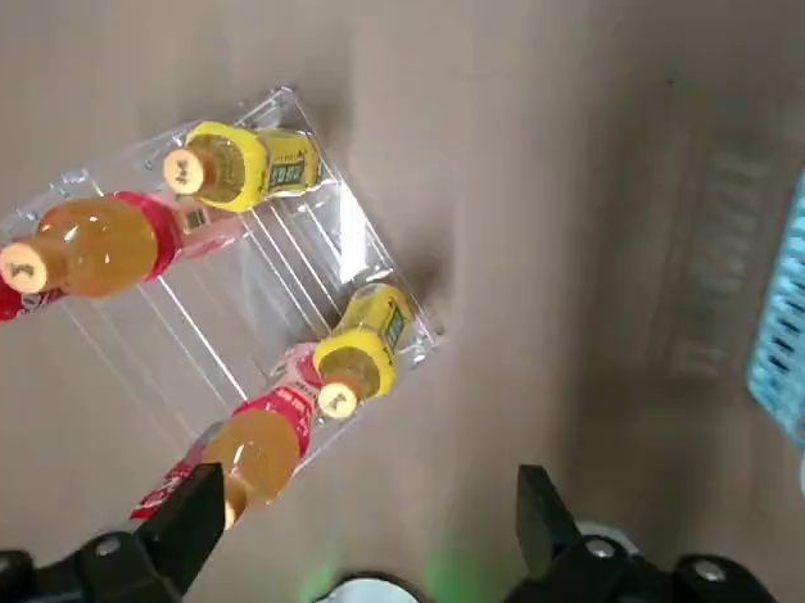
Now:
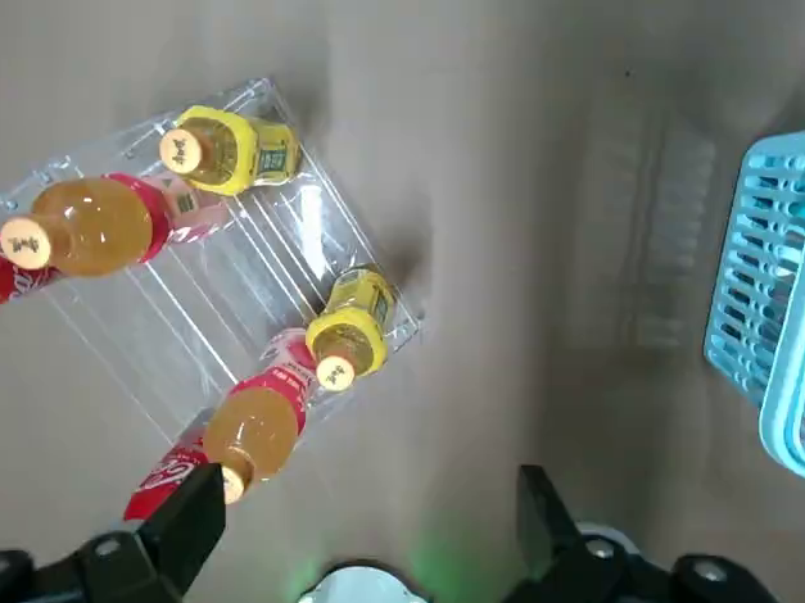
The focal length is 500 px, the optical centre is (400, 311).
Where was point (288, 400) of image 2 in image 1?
[290, 423]
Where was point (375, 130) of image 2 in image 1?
[398, 140]
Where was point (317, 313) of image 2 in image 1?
[332, 328]
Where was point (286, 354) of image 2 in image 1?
[295, 372]
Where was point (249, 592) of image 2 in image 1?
[263, 593]
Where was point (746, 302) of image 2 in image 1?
[795, 334]
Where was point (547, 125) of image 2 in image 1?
[580, 137]
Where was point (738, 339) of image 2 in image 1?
[784, 373]
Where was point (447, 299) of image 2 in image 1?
[468, 316]
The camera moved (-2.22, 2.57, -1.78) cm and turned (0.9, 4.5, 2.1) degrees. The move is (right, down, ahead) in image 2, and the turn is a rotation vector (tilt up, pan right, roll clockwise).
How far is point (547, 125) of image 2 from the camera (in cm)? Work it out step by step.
Same point in image 1: (580, 137)
Lens distortion: small
With the camera's turn undone = (580, 137) rotated by (-0.9, -4.5, -2.1) degrees = (530, 144)
Parallax in y = 144 - 125 = 19 px
Pixels from centre = 144 - 311 = -167 px
Depth = (focal length × move down - pixels from centre × move ahead) / parallax = (500 × 2.57 - (-167) × (-1.78)) / 19 = (1285 - 297.26) / 19 = 987.74 / 19 = 52.0 cm
